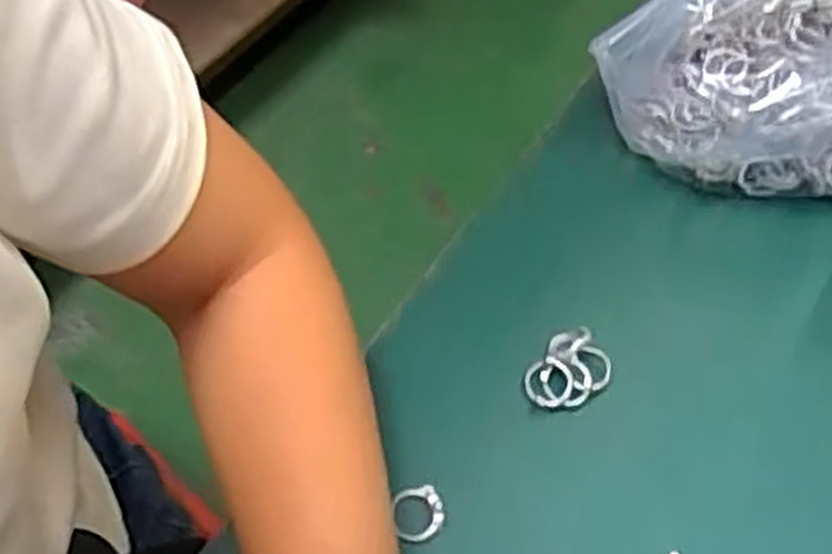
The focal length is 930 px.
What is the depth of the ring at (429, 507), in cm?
38.2
